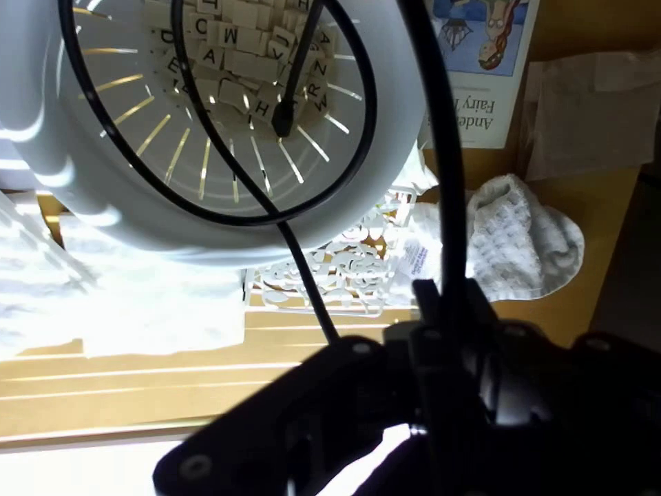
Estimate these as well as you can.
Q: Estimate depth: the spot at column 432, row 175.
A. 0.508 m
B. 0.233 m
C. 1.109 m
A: A.
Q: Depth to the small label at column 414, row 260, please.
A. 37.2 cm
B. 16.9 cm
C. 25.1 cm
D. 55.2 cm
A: D.
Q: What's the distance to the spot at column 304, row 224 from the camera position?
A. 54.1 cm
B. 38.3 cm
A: B.
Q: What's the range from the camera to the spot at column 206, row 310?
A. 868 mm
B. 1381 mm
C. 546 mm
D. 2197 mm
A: C.
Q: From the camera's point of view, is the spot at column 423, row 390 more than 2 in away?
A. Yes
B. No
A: A.
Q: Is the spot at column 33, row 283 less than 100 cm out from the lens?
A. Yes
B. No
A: A.
